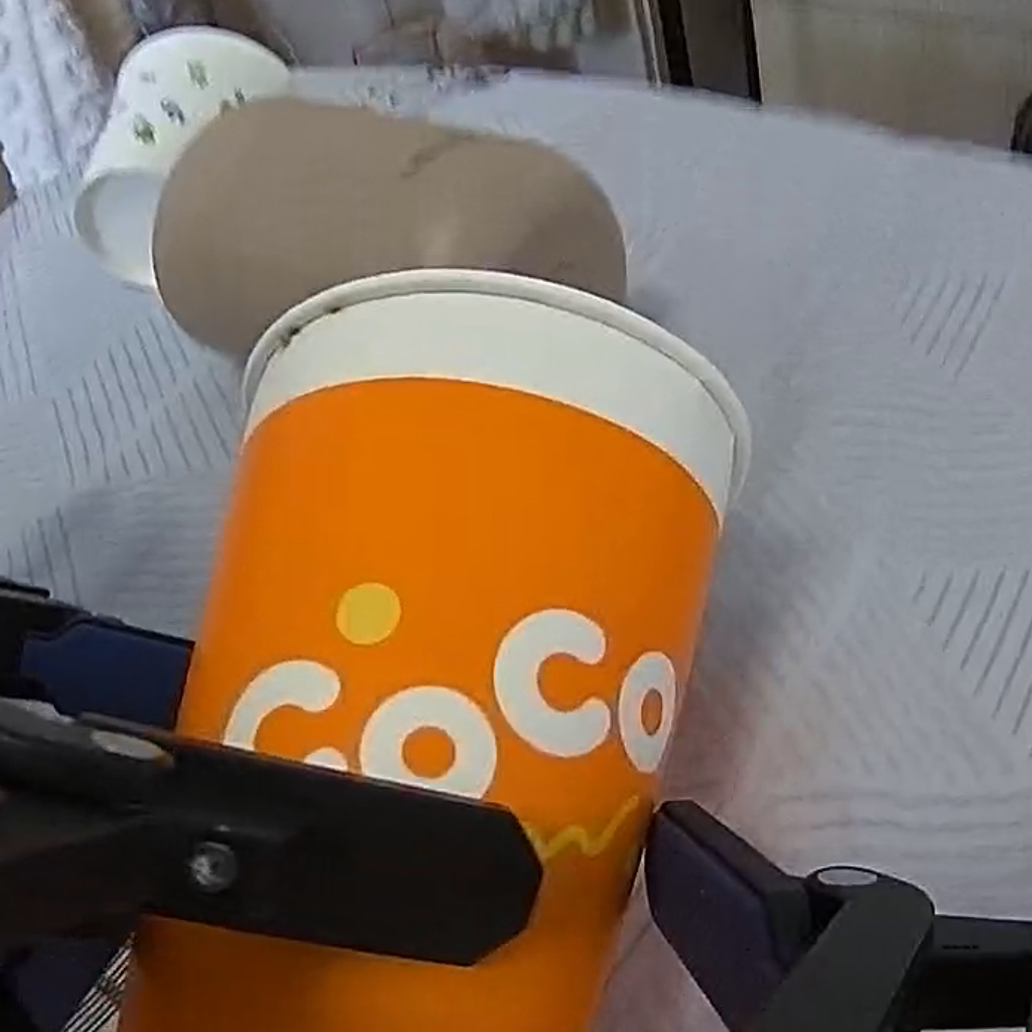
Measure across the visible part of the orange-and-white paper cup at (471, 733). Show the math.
Real size ≈ 6.4 cm
Opposite edges: (187, 679), (656, 769)
Size in the image = sqrt((656 - 187)^2 + (769 - 679)^2) = 478 px
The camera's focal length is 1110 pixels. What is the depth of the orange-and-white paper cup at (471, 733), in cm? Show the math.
Depth = focal length * real size / size in the image = 1110 * 6.4 / 478 = 14.9 cm
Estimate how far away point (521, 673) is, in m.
0.139
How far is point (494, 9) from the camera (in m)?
1.008
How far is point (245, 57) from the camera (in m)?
0.369
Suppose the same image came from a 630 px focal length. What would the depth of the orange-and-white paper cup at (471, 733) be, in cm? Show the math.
Depth = focal length * real size / size in the image = 630 * 6.4 / 478 = 8.4 cm
